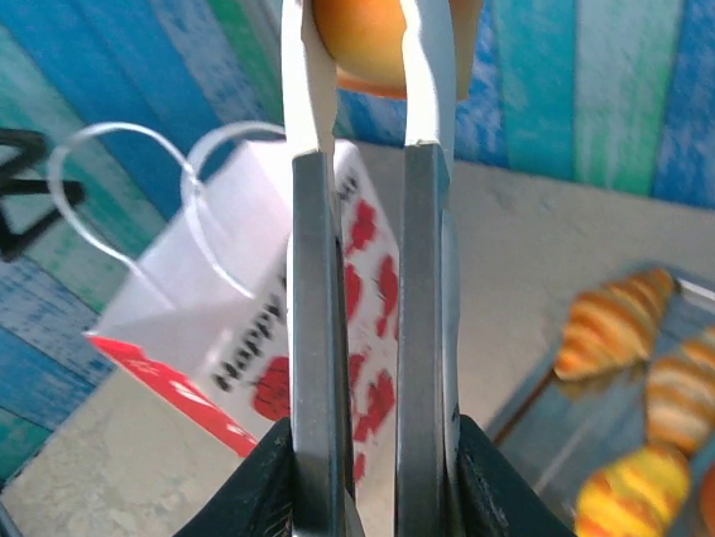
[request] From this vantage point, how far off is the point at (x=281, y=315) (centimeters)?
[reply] 32.6cm.
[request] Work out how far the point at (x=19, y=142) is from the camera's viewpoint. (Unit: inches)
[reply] 12.0in.
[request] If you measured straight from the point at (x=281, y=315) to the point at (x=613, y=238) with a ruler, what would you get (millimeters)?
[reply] 420mm.
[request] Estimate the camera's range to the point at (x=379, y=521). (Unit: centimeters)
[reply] 45.0cm.
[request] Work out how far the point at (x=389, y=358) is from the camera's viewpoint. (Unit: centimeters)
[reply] 47.4cm.
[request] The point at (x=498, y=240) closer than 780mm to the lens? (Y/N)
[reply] Y.
